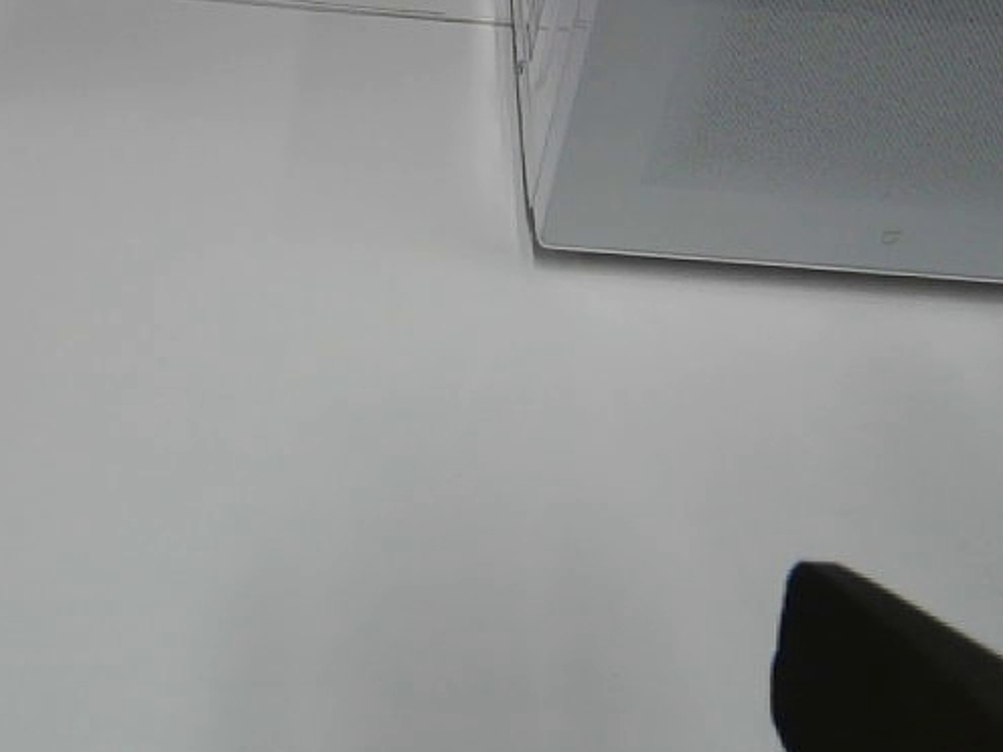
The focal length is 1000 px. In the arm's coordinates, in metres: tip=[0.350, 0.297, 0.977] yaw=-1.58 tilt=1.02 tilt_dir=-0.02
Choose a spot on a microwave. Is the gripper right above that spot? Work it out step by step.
Microwave: at (766, 116)
Going straight down, the gripper lands: below the picture
Gap right in the picture ≈ 0.180 m
Gap up in the picture ≈ 0.317 m
Picture right, in the arm's axes = (cos(yaw), sin(yaw)) = (cos(-1.58), sin(-1.58)) = (-0.009, -1.000)
Picture up, in the arm's axes = (-sin(yaw), cos(yaw)) = (1.000, -0.009)
Move = gap right × picture right + gap up × picture up = 0.180 × (-0.009, -1.000) + 0.317 × (1.000, -0.009) = (0.315, -0.183) m
Goal = tip + move = (0.350, 0.297) + (0.315, -0.183) = (0.665, 0.114) m
Distance to move = √(0.315² + (-0.183)²) = 0.364 m
Lined up (within 0.02 m)? 0.364 ≥ 0.02, so no
